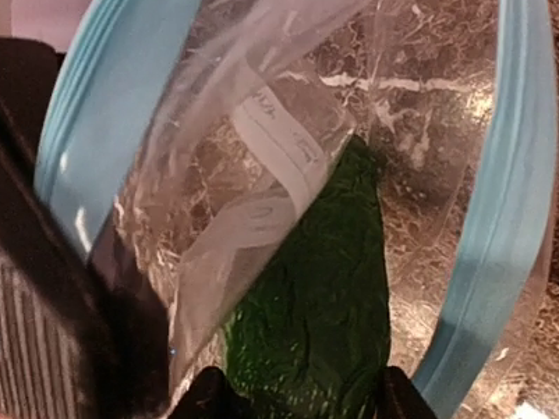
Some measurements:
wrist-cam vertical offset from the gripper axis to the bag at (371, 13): Up by 4.5 centimeters
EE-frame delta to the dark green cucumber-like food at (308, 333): Right by 0.1 centimeters / up by 1.7 centimeters / forward by 0.1 centimeters
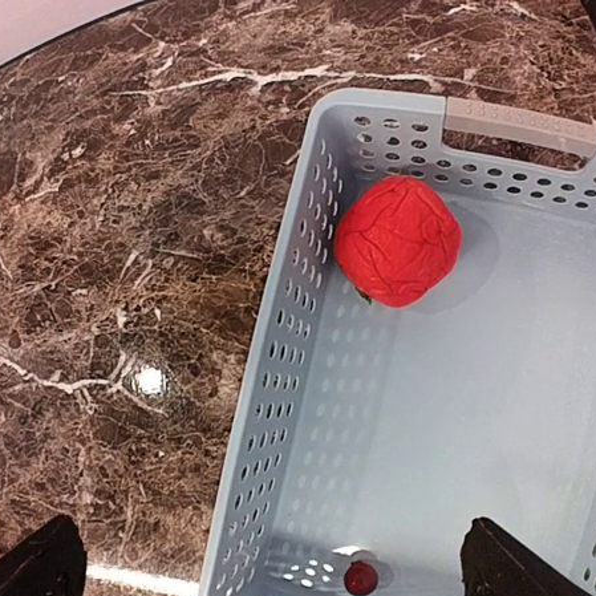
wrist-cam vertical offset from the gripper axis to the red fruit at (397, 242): Up by 3.1 centimeters
